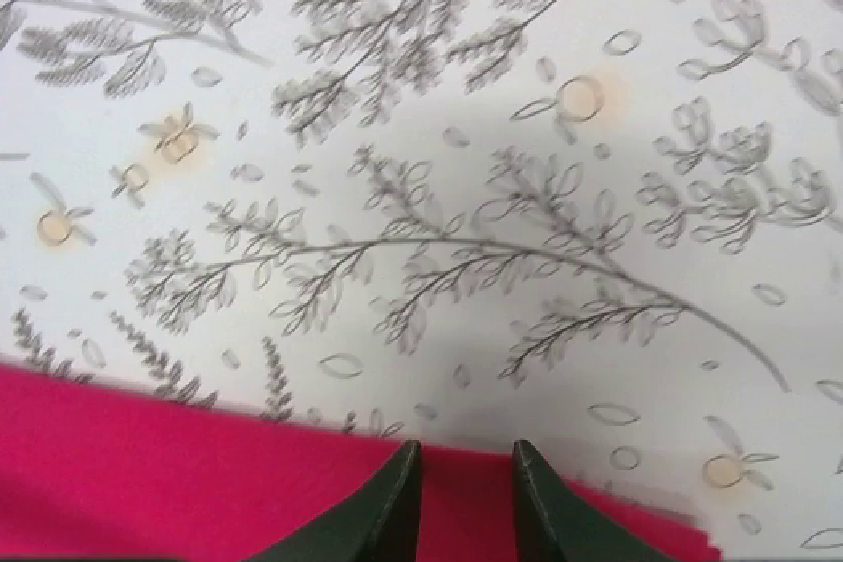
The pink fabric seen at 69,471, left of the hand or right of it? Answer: Left.
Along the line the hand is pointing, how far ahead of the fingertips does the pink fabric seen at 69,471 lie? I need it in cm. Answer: ~0.9 centimetres.
